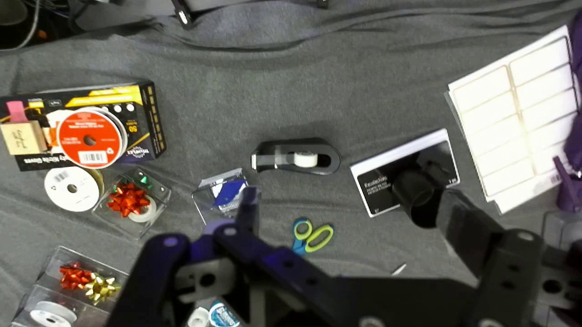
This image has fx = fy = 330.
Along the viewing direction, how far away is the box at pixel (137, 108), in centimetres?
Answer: It's 55.7 centimeters away.
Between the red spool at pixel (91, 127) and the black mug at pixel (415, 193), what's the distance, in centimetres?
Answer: About 55.6 centimeters, straight-line.
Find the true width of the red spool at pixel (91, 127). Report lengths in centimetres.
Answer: 9.7 centimeters
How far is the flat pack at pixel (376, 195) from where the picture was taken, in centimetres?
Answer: Maybe 68.7 centimeters.
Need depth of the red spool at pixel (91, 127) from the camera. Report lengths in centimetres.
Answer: Somewhere near 53.5 centimeters.
